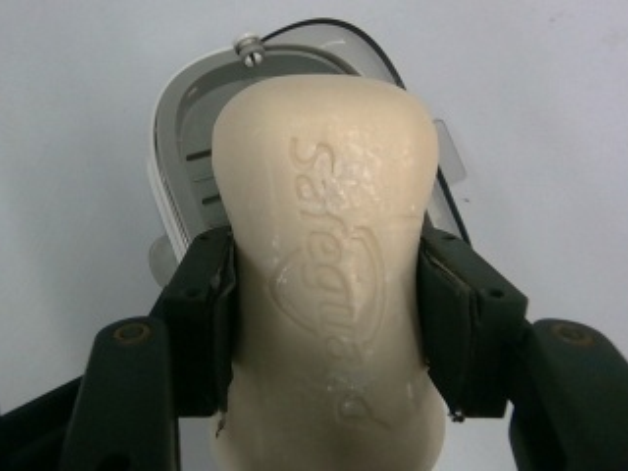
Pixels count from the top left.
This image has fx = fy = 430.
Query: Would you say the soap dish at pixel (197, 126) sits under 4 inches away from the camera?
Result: nope
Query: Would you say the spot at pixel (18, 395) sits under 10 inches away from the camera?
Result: yep
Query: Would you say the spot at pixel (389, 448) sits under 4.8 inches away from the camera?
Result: yep
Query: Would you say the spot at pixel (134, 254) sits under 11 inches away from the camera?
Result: yep
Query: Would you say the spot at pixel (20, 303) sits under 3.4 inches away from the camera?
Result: nope
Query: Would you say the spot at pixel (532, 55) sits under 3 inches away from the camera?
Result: nope
